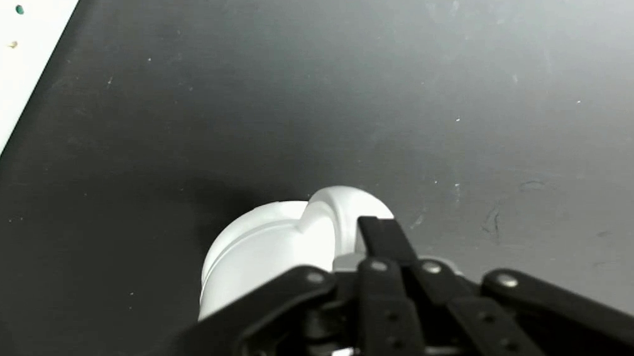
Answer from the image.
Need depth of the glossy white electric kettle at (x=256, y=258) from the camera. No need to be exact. Roughly 271 millimetres
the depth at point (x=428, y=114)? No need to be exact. Roughly 324 millimetres
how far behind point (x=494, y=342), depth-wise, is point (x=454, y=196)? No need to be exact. Roughly 260 millimetres
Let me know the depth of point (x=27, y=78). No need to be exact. Roughly 269 millimetres
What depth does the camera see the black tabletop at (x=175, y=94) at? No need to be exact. Roughly 296 millimetres
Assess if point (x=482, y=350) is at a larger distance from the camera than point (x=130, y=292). No
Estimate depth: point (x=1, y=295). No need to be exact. Roughly 328 millimetres
